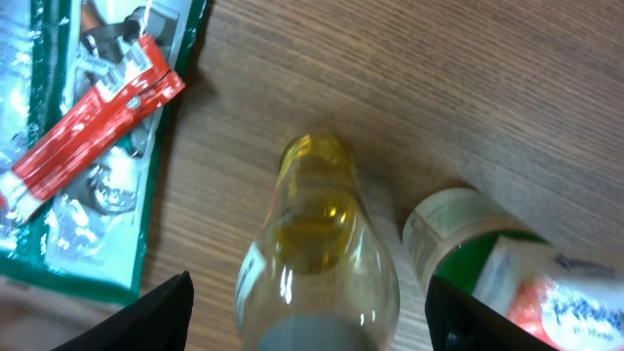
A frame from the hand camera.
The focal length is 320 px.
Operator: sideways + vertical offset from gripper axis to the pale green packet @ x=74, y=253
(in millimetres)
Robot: left by 163 mm; down by 69 mm
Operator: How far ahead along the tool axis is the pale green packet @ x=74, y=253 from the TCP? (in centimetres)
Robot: about 10.2 cm
